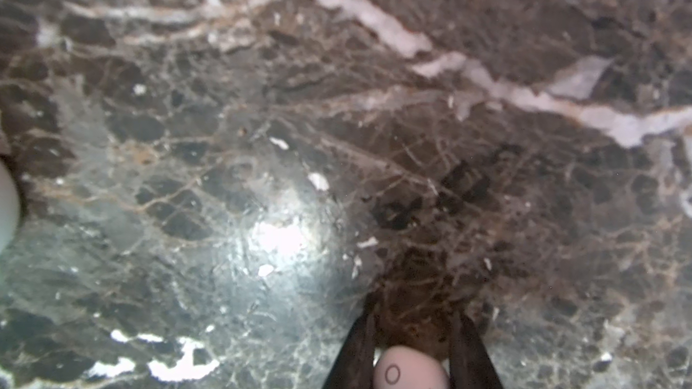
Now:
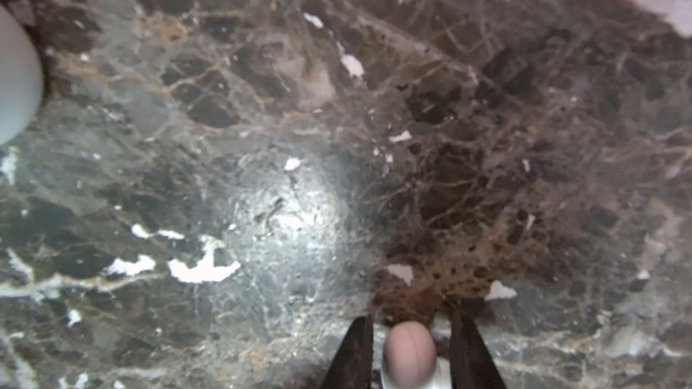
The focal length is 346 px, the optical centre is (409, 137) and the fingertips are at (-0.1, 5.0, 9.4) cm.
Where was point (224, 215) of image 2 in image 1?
[201, 318]
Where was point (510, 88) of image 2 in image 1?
[468, 197]
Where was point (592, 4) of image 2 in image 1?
[539, 122]
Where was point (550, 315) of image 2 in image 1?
out of view
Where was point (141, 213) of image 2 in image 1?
[120, 320]
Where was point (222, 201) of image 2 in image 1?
[198, 305]
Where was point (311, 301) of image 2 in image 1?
out of view
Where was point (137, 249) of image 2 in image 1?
[116, 352]
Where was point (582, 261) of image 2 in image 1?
[547, 346]
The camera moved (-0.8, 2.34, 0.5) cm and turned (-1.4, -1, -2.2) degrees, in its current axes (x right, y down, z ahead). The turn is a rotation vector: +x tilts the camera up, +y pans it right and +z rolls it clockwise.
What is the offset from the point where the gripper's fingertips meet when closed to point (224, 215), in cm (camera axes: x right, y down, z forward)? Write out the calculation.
Same point in image 1: (201, 318)
Lens distortion: small
Corrected for the turn = (201, 318) rotated by (1.4, 1, 2.2) degrees = (205, 298)
Parallax in y = 298 - 215 = 83 px
Pixels from centre = 298 - 137 = 161 px
Depth = (focal length * move down - pixels from centre * move ahead) / parallax = (346 * 2.34 - 161 * 0.5) / 83 = (809.64 - 80.5) / 83 = 729.14 / 83 = 8.8 cm
Right of the camera = (x - centre x) * depth / focal length = (224 - 409) * 8.8 / 346 = -4.7 cm
Down from the camera = (y - centre y) * depth / focal length = (215 - 137) * 8.8 / 346 = 2.0 cm
From the fingertips = (right, down, depth) - fingertips = (-4.7, 2.0, 8.8) - (-0.1, 5.0, 9.4) = (-4.6, -3.0, -0.6) cm
Between the fingers? no
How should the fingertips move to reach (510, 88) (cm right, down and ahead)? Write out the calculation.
Same point in image 1: (468, 197)
Lens distortion: small
Corrected for the turn = (468, 197) rotated by (1.4, 1, 2.2) degrees = (472, 191)
Parallax in y = 191 - 88 = 103 px
Pixels from centre = 191 - 137 = 54 px
Depth = (focal length * move down - pixels from centre * move ahead) / parallax = (346 * 2.34 - 54 * 0.5) / 103 = (809.64 - 27) / 103 = 782.64 / 103 = 7.6 cm
Right of the camera = (x - centre x) * depth / focal length = (510 - 409) * 7.6 / 346 = 2.2 cm
Down from the camera = (y - centre y) * depth / focal length = (88 - 137) * 7.6 / 346 = -1.1 cm
From the fingertips = (right, down, depth) - fingertips = (2.2, -1.1, 7.6) - (-0.1, 5.0, 9.4) = (2.3, -6.1, -1.8) cm
Between the fingers? no
